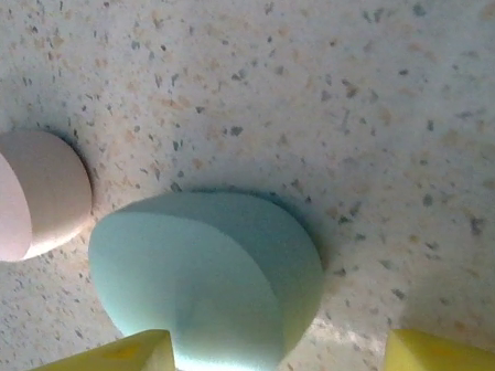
Q: To get the pink case at pixel [15, 193] out of the picture by the shortest sideways route, do I slide it left or right?
A: left
Q: Would the pink case at pixel [15, 193] sit on the right once the photo is rotated through 180 degrees?
A: yes
